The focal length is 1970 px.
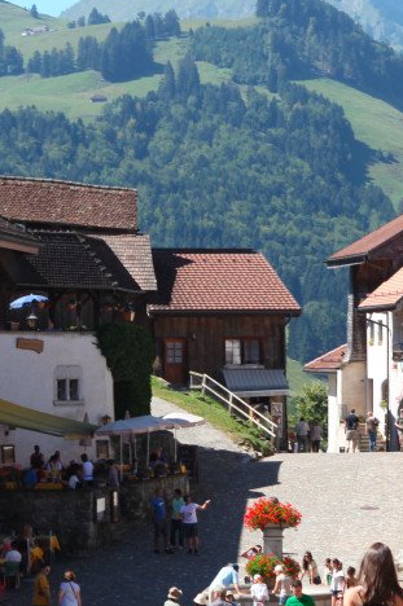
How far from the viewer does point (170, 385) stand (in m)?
74.7

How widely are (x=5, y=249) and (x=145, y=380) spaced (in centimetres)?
649

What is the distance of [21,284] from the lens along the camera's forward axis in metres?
58.6

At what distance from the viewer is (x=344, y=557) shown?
4155 centimetres

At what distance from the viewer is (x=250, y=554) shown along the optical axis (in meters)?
35.3

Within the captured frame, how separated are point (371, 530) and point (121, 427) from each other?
944cm

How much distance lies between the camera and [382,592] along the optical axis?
1259 centimetres

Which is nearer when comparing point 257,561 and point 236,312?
point 257,561

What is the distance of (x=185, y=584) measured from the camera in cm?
3857

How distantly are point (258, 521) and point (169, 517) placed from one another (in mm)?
8722

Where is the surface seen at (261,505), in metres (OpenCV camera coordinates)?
(1.07, 3.65, 35.45)

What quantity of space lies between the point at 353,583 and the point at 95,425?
26648mm

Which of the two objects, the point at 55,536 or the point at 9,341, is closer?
the point at 55,536

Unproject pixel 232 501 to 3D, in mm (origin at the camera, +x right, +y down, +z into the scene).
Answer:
(804, 5141, 50935)

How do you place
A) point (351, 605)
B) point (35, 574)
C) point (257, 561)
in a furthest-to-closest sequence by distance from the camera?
point (35, 574) → point (257, 561) → point (351, 605)

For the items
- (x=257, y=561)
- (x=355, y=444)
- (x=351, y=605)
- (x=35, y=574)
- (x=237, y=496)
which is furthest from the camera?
(x=355, y=444)

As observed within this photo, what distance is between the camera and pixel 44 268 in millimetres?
59770

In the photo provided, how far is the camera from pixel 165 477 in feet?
164

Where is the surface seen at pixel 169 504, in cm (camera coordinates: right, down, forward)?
(-74, 463, 4529)

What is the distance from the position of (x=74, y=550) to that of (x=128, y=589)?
463 cm

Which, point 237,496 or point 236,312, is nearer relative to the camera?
point 237,496

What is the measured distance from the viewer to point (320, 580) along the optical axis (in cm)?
3523

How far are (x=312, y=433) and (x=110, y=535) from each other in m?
29.3
